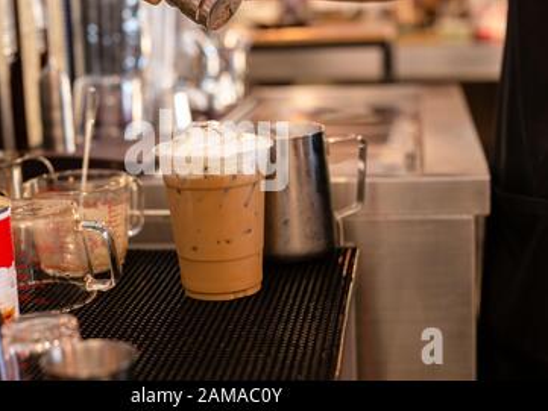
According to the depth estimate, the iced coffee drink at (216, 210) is 1.3 meters from the camera.
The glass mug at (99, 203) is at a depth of 1.4 meters.
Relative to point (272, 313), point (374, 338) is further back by 0.3 meters.
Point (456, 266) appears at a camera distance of 1.5 meters.
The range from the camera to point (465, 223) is 1.5 meters.
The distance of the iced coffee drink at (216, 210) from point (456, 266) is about 0.4 meters.
